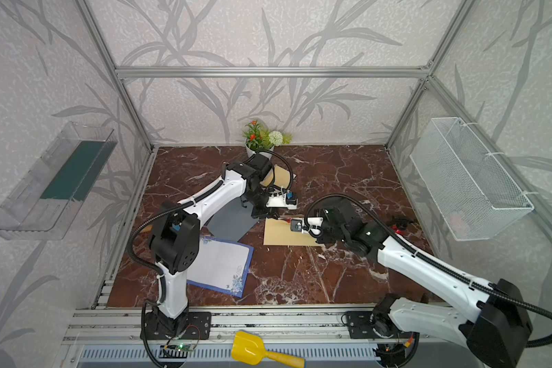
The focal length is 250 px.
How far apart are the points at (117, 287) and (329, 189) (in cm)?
85.1
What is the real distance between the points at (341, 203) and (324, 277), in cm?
36.9
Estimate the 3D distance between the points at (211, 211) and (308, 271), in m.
0.476
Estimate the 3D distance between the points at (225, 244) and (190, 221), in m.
0.453
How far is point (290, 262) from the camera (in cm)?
87.5
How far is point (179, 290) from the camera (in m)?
0.637
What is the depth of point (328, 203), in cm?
63.4
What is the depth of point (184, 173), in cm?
112.9
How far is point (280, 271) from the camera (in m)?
0.852
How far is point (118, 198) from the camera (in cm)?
102.5
